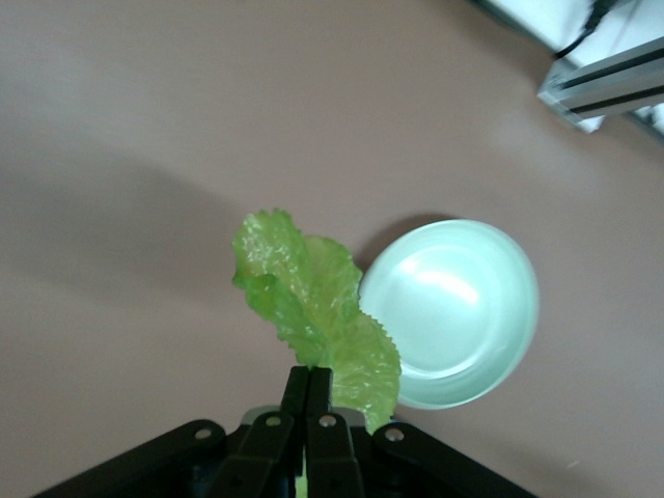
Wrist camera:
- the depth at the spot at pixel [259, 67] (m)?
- 0.364m, roughly.
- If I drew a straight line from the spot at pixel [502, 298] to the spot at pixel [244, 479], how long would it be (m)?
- Best guess: 0.404m.
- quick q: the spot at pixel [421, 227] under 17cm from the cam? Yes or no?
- no
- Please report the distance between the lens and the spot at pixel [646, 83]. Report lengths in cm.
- 32.3cm or so.
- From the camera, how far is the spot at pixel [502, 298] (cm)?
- The spot at pixel [502, 298] sits about 43.6cm away.
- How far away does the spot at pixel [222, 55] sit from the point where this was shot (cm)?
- It's about 35.6cm away.
